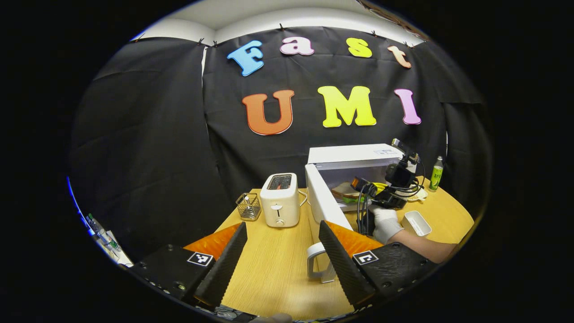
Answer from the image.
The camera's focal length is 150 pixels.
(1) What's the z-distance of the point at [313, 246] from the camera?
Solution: 19.1cm or so.
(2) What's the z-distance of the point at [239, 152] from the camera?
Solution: 84.1cm or so.
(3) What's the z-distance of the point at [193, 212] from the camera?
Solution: 68.2cm or so.
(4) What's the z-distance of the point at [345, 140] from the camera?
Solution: 80.1cm or so.
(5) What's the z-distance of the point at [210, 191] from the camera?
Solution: 79.3cm or so.
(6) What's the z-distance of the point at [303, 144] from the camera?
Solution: 82.3cm or so.
